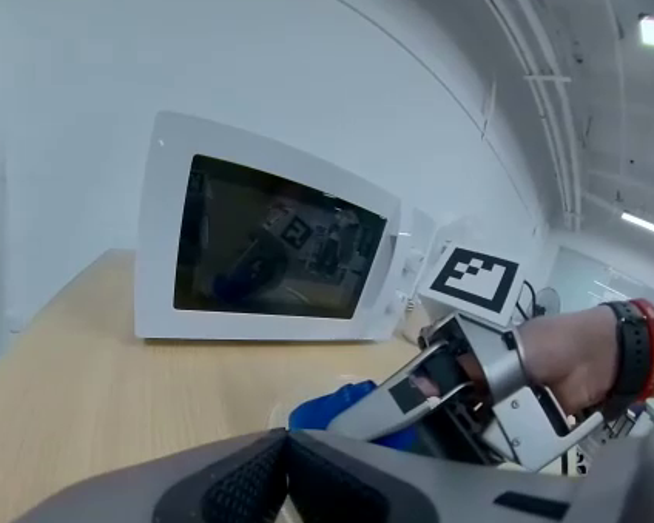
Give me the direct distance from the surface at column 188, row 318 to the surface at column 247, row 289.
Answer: Just about 7.9 centimeters.
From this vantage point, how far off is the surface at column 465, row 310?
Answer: Around 14.2 centimeters.
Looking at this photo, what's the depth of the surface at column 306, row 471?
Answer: 6.8 centimeters from the camera.
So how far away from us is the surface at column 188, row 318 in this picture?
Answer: It's 23.4 centimeters away.
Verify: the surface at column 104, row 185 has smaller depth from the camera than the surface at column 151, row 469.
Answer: no
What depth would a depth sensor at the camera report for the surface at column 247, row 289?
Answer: Approximately 27.1 centimeters.
